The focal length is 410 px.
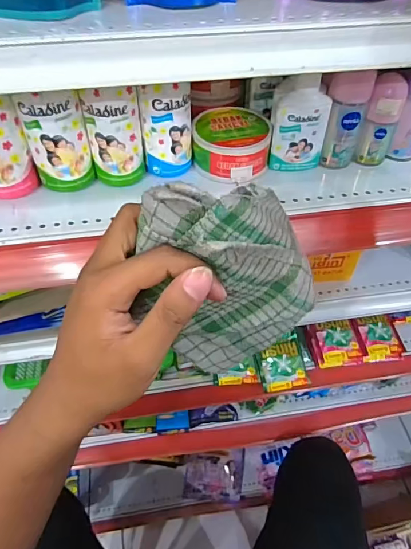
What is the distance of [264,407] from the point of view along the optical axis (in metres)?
0.812

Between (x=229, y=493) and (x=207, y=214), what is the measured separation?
3.332 feet

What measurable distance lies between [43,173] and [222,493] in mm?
944

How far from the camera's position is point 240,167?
0.407 m

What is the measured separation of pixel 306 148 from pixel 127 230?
0.762 ft

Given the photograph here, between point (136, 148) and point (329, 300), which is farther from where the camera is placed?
point (329, 300)

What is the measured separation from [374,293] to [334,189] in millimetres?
215

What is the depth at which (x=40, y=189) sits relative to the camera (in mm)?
409

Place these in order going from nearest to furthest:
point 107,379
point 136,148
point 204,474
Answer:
point 107,379, point 136,148, point 204,474

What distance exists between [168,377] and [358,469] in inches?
27.28

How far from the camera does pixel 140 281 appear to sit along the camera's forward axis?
0.806ft

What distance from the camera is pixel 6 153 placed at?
14.39 inches

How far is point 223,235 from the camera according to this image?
24.6 centimetres

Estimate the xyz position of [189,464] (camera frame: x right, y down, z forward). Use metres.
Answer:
(-0.043, 0.499, 1.089)

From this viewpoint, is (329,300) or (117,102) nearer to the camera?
(117,102)

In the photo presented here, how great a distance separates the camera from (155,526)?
111.0cm

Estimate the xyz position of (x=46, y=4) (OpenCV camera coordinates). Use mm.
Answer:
(-108, -184, 282)

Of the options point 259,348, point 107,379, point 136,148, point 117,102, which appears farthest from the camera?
point 136,148

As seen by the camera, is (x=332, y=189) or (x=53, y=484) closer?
(x=53, y=484)

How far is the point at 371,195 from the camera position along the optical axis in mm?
408

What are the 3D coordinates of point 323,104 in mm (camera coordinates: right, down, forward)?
(110, -158, 386)

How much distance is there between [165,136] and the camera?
38.5cm

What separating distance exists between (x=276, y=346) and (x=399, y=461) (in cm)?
72.1
